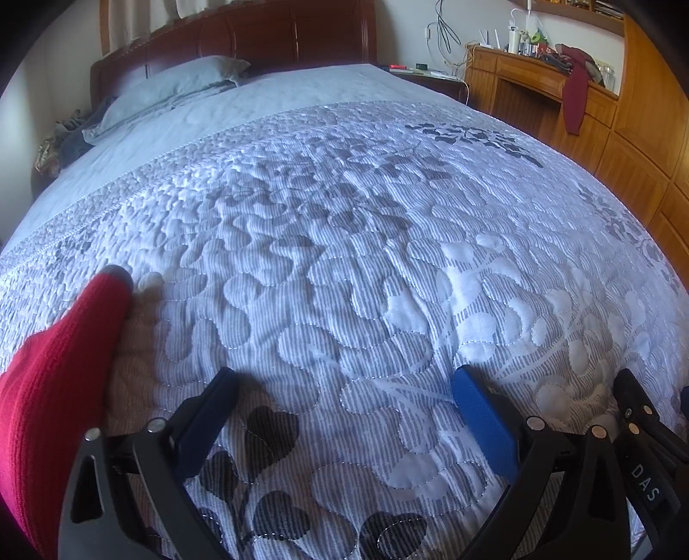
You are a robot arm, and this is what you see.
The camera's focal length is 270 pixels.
How far are the point at (532, 253) and the point at (466, 90) from each other (centimeters)? Roughly is fine.

~162cm

Need depth of the point at (532, 253) from the camera. [centimeters] Roughly is fine.

~14cm

distance camera the point at (390, 70)
[centimeters] Roughly is fine.

~104cm

distance from the point at (315, 365) to the point at (156, 247) (centimeters)? Roughly is fine.

~16cm

Estimate how far from the lens the point at (315, 365) is. [centimeters] Roughly is fine.

~10cm

Depth reading at the point at (156, 247) (centimeters)? Roughly is fine.

~17cm

which is nearer, the point at (466, 90) or the point at (337, 457)

the point at (337, 457)

The point at (196, 416) — depth (centimeters)? Roughly is fine.

~7cm

